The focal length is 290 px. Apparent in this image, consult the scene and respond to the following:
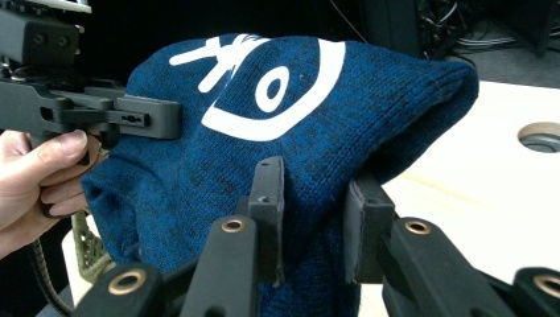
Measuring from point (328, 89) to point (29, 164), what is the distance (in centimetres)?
21.0

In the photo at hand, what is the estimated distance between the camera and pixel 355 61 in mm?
93

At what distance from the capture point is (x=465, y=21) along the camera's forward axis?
1450 millimetres

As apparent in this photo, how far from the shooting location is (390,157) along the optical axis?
9.6cm

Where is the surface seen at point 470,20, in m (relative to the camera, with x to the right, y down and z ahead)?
(0.993, -0.716, 1.479)

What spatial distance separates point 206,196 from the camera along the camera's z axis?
0.114 metres

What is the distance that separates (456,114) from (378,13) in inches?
56.91

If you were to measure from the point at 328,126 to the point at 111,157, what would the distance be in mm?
177

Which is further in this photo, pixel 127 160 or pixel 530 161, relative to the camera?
pixel 530 161

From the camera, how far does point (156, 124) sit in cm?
19.3

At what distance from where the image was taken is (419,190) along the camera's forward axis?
1.064ft

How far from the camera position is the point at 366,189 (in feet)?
0.256

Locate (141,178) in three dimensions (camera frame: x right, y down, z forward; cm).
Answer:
(-9.0, 1.3, 18.7)

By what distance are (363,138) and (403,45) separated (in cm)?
147.5

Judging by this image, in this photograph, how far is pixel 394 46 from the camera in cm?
137.2

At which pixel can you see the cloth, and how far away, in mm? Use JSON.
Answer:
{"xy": [297, 132], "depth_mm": 96}

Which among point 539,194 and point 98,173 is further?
point 539,194

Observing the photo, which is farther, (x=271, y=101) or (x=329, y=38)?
(x=329, y=38)
